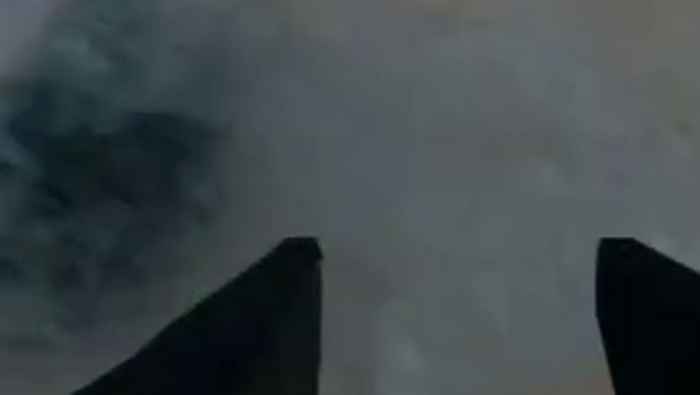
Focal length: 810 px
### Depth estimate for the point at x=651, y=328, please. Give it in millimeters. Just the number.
89

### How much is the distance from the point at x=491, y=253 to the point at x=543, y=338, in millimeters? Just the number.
25

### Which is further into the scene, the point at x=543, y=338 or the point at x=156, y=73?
point at x=156, y=73

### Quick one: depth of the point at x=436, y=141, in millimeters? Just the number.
225

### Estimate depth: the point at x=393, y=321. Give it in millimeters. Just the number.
206

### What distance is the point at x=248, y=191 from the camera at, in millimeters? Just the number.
222

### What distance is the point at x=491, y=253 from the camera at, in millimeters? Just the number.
211

